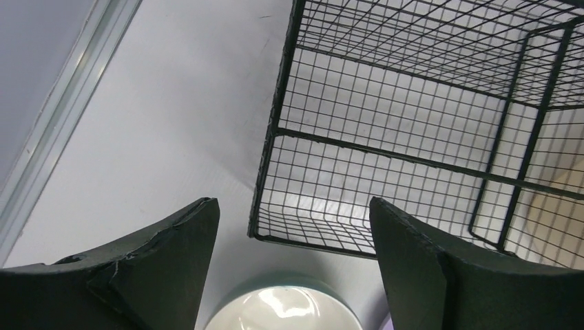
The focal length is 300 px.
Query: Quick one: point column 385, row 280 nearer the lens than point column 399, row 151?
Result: Yes.
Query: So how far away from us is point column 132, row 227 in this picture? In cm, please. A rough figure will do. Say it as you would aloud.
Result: Thirty-one centimetres.
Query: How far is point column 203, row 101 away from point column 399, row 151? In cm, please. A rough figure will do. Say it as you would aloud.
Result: Twenty-one centimetres.
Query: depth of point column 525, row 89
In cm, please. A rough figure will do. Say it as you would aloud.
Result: Thirty-three centimetres.
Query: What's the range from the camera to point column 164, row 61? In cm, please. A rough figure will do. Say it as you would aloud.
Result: Thirty centimetres.
